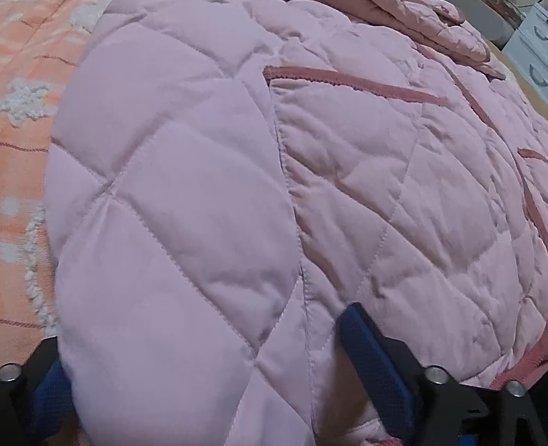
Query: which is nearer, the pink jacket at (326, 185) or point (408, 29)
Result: the pink jacket at (326, 185)
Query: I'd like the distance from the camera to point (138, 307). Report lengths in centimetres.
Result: 7.3 centimetres
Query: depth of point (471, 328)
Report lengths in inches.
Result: 4.7 inches
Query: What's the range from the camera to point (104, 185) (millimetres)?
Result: 84 millimetres
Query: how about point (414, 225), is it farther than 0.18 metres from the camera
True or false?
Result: false
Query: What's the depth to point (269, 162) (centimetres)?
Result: 10.8 centimetres
